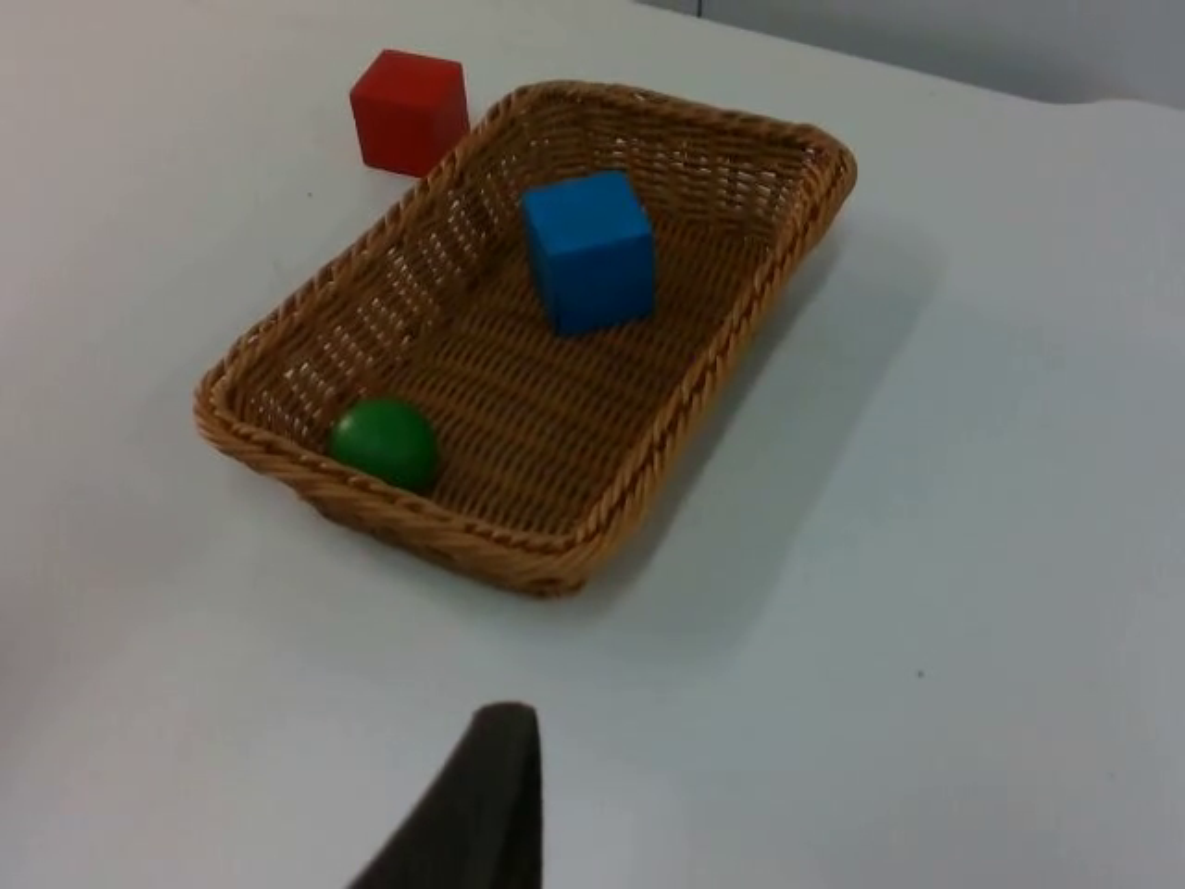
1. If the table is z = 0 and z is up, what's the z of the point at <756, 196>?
34mm
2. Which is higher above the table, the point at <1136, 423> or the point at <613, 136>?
the point at <613, 136>
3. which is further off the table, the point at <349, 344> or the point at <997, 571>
the point at <349, 344>
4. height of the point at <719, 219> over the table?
18mm
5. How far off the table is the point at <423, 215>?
54mm
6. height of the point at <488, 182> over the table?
42mm
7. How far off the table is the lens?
387mm
